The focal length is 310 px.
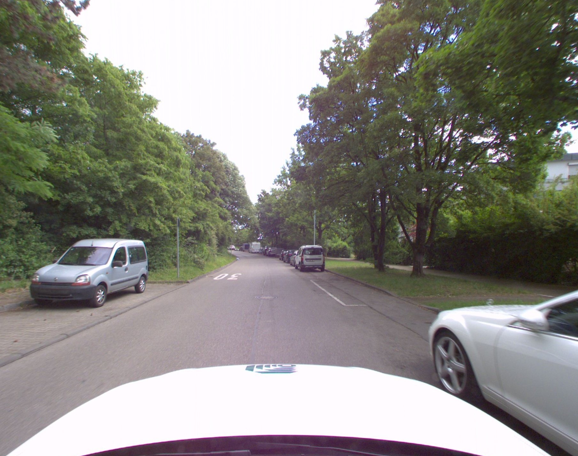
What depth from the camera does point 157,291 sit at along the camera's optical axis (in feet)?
35.0

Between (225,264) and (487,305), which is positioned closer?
(487,305)

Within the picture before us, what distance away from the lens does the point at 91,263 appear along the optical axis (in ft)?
29.4

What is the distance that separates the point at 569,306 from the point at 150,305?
328 inches

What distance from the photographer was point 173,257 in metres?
17.0

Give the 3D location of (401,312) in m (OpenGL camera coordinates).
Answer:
(2.65, -1.99, -7.53)

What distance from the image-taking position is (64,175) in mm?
11214

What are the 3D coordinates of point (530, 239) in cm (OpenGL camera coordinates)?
(995, -53, -1371)

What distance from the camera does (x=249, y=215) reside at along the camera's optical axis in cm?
4846

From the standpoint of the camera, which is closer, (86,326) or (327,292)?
(86,326)

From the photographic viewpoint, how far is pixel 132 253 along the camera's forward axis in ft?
32.1

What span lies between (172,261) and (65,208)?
5.96 m

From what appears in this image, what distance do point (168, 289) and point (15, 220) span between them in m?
5.73

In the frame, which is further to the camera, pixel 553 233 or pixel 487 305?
pixel 553 233

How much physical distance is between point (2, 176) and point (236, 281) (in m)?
9.42

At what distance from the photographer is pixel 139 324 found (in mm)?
6041

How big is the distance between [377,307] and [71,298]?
24.9 feet

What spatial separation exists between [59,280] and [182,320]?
3.36 metres

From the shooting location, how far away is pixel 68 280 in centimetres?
704

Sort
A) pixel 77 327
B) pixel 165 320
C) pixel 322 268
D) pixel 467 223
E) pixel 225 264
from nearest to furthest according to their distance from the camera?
pixel 77 327 < pixel 165 320 < pixel 467 223 < pixel 322 268 < pixel 225 264

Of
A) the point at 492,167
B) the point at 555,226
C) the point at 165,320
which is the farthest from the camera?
the point at 492,167

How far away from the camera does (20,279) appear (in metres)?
9.77

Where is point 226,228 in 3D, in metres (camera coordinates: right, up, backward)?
(-7.99, -0.08, -38.48)
